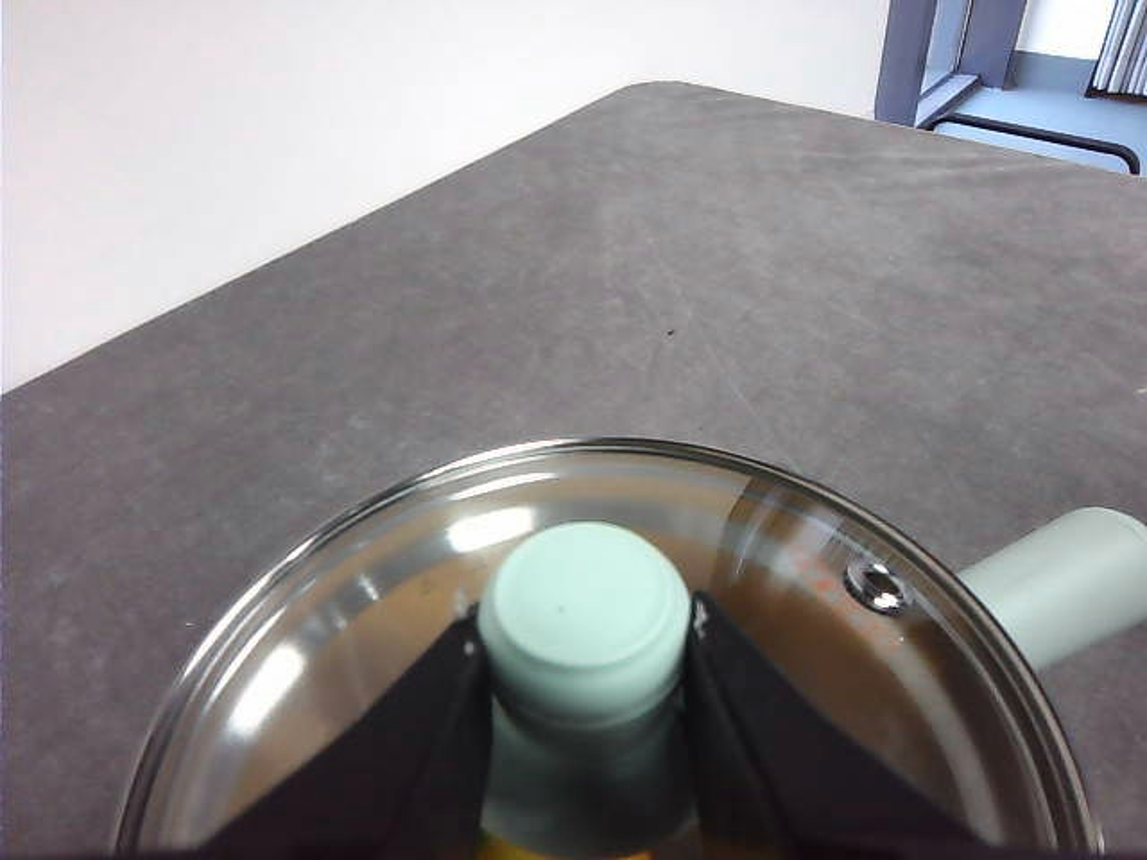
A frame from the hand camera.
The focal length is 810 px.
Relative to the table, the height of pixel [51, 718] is 0mm.
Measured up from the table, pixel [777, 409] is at 0mm.
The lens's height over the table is 287mm.
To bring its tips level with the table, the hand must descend 180mm.
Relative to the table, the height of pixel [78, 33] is 172mm.
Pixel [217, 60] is 137mm above the table.
